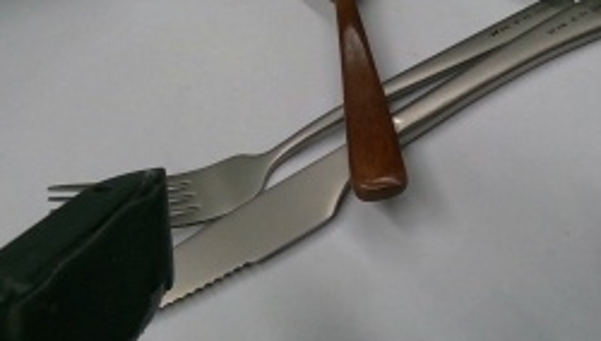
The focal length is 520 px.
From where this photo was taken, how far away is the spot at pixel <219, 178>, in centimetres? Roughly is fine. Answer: Roughly 18 centimetres
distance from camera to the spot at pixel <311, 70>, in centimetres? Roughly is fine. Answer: Roughly 21 centimetres
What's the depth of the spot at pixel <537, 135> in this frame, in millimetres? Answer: Roughly 156 millimetres
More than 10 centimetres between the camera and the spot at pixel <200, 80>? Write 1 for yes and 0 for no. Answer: 1
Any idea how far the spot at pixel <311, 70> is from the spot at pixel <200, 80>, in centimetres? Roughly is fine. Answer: Roughly 5 centimetres
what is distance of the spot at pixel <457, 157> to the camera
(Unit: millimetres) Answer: Roughly 160 millimetres
